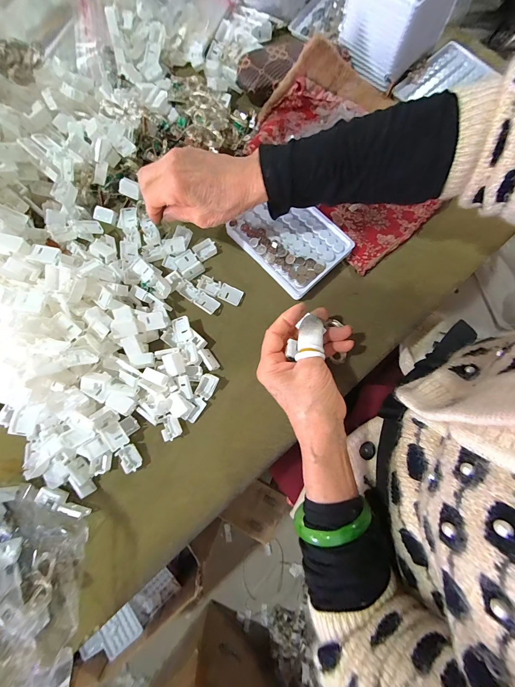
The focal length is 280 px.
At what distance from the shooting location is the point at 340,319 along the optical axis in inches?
13.07

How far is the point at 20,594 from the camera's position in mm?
254

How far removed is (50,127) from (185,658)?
1173mm

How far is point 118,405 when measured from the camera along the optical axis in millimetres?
285

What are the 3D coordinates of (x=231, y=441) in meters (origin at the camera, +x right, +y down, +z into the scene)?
(-0.029, 0.109, 0.306)

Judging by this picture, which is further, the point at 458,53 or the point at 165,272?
the point at 458,53

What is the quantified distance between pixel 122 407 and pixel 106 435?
0.038 m

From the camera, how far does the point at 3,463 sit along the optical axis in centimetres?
31.2

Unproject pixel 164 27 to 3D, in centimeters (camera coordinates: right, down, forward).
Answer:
(-13.3, -45.0, 39.3)

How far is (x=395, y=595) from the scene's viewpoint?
244 millimetres

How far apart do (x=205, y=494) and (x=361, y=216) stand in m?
0.378

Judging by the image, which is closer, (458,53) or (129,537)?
(129,537)

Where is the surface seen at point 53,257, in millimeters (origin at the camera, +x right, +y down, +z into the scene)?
(-211, -89, 285)

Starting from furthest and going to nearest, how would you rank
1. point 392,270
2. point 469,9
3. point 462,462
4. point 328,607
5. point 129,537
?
point 469,9 > point 392,270 > point 129,537 > point 328,607 > point 462,462

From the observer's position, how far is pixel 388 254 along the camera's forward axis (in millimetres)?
345

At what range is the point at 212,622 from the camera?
32.32 inches

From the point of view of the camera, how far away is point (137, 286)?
0.323 m

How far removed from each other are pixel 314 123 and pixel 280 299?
25.8 cm

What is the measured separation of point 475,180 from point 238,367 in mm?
280

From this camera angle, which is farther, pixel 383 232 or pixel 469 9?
pixel 469 9

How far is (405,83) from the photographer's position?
0.386m

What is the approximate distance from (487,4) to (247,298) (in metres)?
1.595

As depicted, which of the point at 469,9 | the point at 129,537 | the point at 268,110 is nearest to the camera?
the point at 129,537
